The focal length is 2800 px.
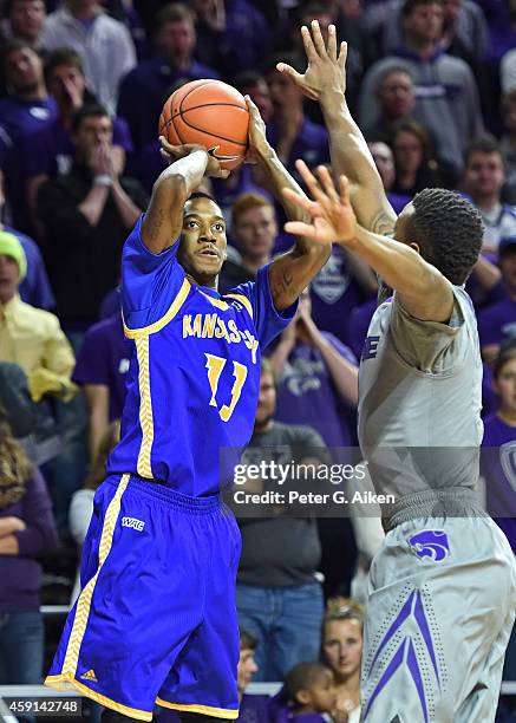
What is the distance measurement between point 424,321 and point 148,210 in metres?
1.59

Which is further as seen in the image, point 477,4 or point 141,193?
point 477,4

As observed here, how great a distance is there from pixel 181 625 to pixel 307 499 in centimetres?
446

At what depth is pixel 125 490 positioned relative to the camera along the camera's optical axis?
10586 mm

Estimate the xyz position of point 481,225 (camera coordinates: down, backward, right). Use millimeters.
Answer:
(-486, -9984, 796)

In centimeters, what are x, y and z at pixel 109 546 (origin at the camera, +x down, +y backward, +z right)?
(69, -1046, -56)

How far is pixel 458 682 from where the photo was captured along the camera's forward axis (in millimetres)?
9375

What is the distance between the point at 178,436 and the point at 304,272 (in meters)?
1.20

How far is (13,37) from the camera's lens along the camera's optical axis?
22.8 metres

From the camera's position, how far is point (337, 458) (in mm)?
15289

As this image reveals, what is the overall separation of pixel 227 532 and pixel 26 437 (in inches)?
201

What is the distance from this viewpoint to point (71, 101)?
68.3 ft

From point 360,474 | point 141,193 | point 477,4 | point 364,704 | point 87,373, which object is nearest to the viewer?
point 364,704

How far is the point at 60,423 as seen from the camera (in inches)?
657

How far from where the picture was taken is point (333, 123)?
11852 millimetres

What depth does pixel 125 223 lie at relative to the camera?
19047 millimetres

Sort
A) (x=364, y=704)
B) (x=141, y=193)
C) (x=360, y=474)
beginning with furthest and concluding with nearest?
1. (x=141, y=193)
2. (x=360, y=474)
3. (x=364, y=704)

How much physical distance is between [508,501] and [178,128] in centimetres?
333

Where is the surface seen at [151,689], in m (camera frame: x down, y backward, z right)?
(1.19, -10.19, -0.39)

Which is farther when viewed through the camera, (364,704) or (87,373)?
(87,373)

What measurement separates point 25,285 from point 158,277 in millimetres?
7564

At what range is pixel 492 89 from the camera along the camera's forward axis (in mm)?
25031

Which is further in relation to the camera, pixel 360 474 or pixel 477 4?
pixel 477 4
